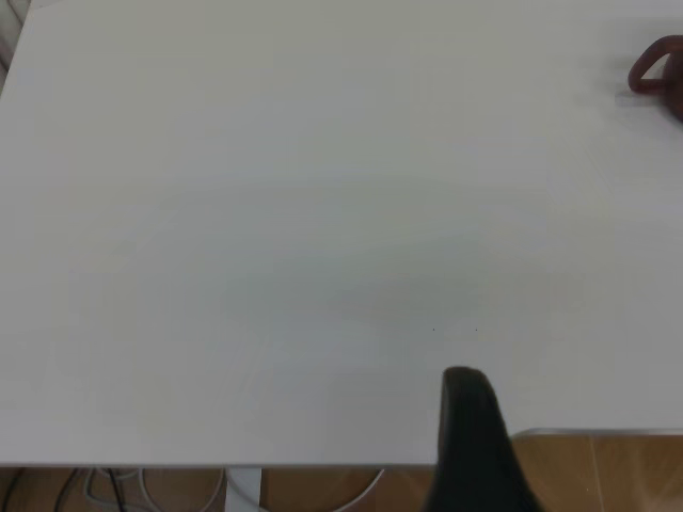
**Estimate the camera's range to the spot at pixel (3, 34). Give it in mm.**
637 mm

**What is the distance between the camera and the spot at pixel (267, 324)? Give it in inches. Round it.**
20 in

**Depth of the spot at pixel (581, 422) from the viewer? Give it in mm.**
461 mm

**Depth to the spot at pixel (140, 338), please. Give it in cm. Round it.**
49 cm

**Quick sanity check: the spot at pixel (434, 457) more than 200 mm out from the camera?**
Yes

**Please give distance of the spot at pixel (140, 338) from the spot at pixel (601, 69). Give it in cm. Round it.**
46 cm

